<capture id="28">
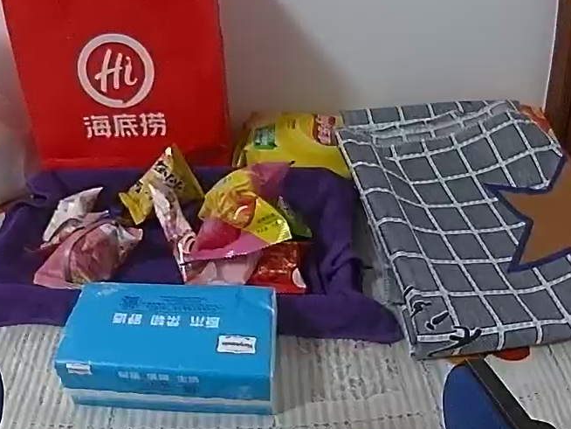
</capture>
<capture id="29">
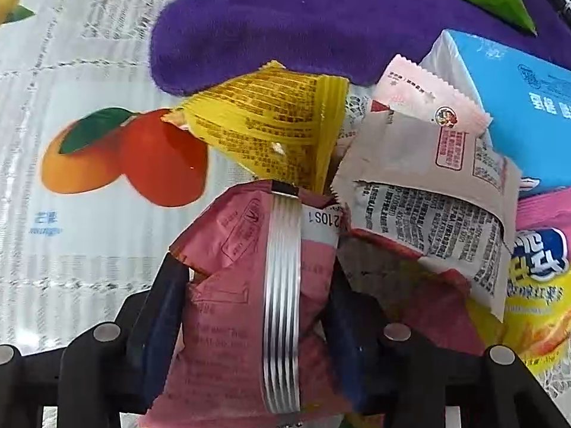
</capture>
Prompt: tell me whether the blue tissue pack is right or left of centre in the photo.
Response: right

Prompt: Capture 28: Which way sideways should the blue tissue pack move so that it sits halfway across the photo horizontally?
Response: right

